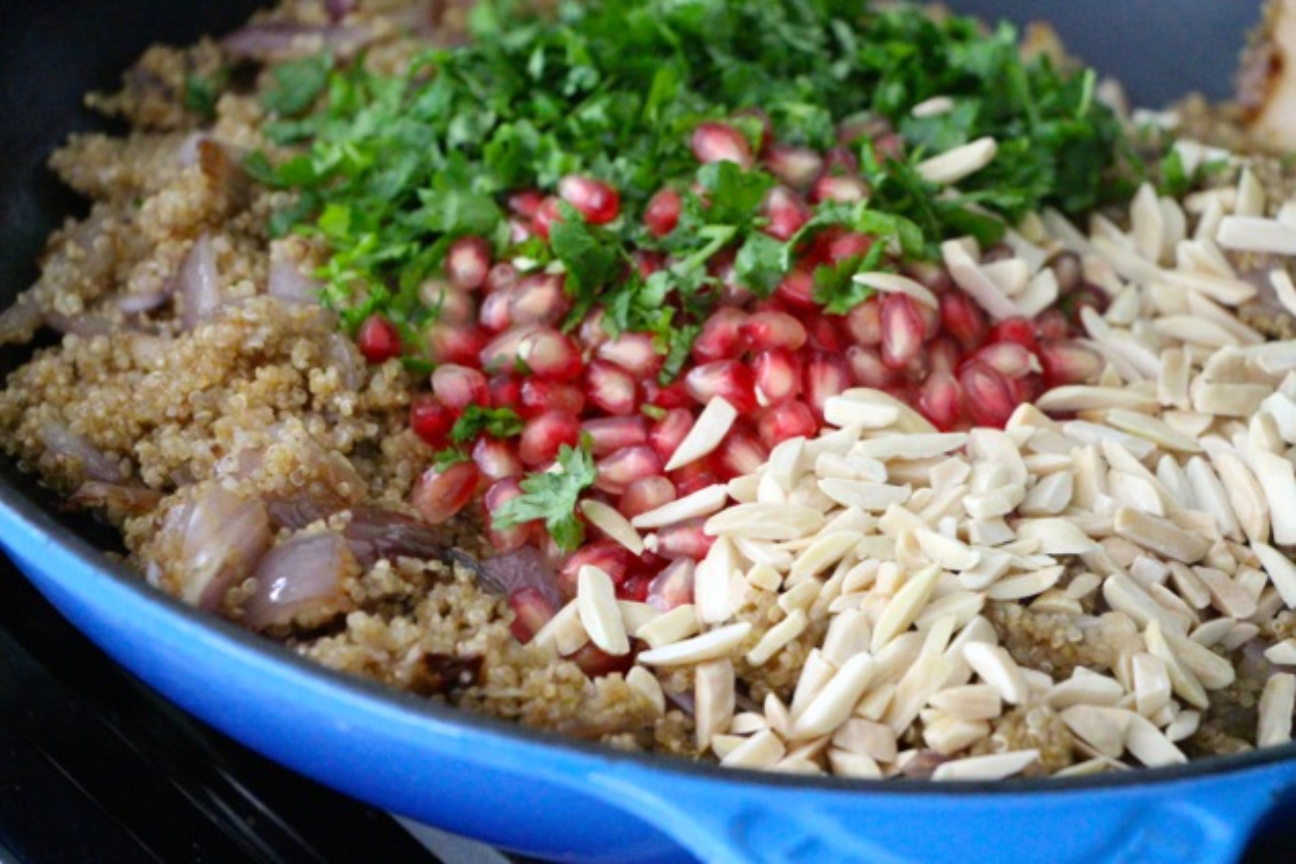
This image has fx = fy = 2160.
The actual length of the white almond sliver at column 602, row 611 is close to 16 mm.
For the onion slice in quinoa at column 301, row 583, the width is 14 mm.
Edge to edge, the white almond sliver at column 602, row 611 spans 6 mm.
